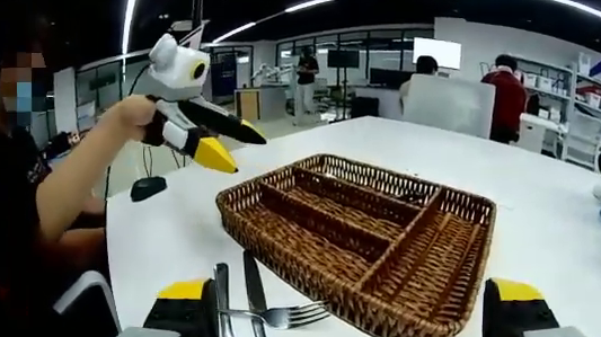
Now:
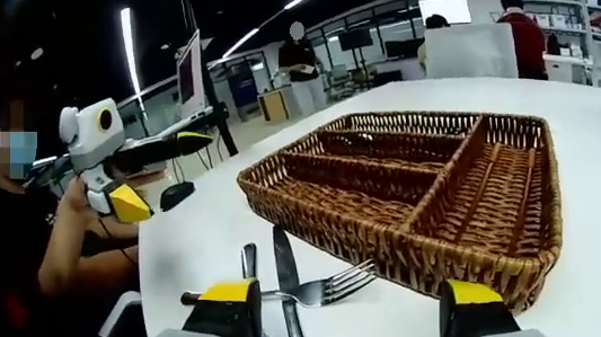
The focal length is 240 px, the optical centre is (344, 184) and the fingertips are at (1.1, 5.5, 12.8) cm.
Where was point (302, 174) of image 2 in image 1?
[274, 206]
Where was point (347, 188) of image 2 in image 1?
[312, 230]
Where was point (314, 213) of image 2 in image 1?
[285, 254]
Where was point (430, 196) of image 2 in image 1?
[380, 262]
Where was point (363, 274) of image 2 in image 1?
[321, 310]
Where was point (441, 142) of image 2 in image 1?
[400, 208]
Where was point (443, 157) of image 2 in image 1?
[399, 218]
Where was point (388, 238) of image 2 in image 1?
[344, 290]
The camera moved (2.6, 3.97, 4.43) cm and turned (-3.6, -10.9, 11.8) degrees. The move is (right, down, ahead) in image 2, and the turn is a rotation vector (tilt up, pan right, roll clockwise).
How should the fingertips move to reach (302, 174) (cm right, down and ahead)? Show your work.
In image 1: (274, 206)
Lens distortion: too large to triangulate
Depth by eye ≈ 34.1 cm
Right of the camera = (x - centre x) × depth / focal length = (302 - 344) × 34.1 / 240 = -6.0 cm
Down from the camera = (y - centre y) × depth / focal length = (174 - 184) × 34.1 / 240 = -1.4 cm
Offset = (right, down, depth) - fingertips = (-6.0, -1.4, 34.1) - (1.1, 5.5, 12.8) = (-7.1, -6.9, 21.3) cm
Between the fingers? no
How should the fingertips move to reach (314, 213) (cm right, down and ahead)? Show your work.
In image 1: (285, 254)
Lens distortion: small
Corrected for the turn = (285, 254) rotated by (3.6, 10.9, -11.8) degrees = (345, 242)
Shift in x = 345 - 314 = 31 px
Pixels from centre = 345 - 344 = 1 px
Depth = (focal length × move right - pixels from centre × move ahead) / shift = (240 × 2.6 - 1 × 4.43) / 31 = (624 - 4.43) / 31 = 619.57 / 31 = 20.0 cm
Right of the camera = (x - centre x) × depth / focal length = (314 - 344) × 20.0 / 240 = -2.5 cm
Down from the camera = (y - centre y) × depth / focal length = (213 - 184) × 20.0 / 240 = 2.4 cm
Offset = (right, down, depth) - fingertips = (-2.5, 2.4, 20.0) - (1.1, 5.5, 12.8) = (-3.6, -3.1, 7.2) cm
Between the fingers? no
